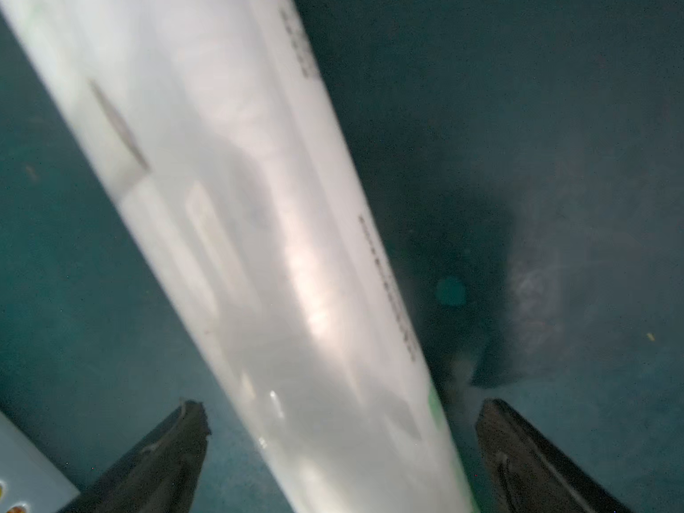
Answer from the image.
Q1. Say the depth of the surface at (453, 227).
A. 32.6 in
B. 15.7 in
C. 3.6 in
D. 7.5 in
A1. C

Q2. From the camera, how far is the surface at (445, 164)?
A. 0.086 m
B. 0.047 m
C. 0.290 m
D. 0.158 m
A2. A

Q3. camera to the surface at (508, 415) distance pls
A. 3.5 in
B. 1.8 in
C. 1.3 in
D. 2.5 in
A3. A

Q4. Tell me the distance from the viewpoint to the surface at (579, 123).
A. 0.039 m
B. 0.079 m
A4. B

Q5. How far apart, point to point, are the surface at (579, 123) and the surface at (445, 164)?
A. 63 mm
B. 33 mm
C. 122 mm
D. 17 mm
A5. B

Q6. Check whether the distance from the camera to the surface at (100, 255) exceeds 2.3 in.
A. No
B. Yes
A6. B

